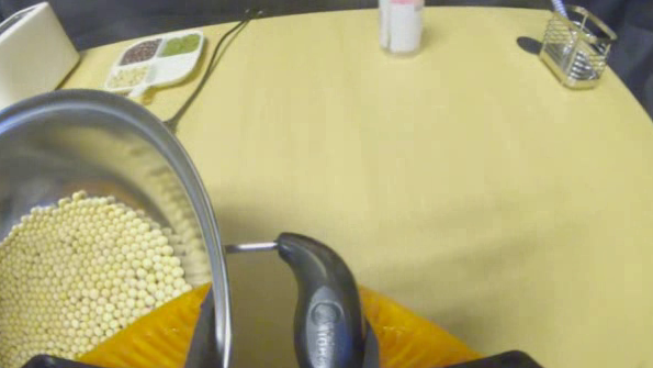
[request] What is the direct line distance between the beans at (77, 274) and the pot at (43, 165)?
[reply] 8.7 cm
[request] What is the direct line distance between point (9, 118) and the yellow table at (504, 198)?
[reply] 42.3 cm
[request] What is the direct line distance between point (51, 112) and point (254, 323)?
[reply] 23.4 cm
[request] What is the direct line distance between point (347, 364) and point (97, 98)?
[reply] 17.5 cm
